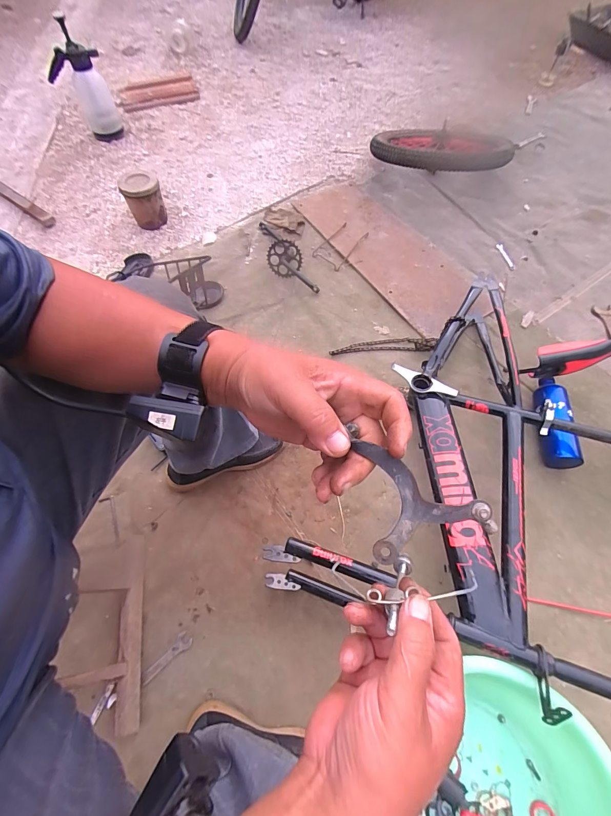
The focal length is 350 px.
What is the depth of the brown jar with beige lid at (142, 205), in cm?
121.8
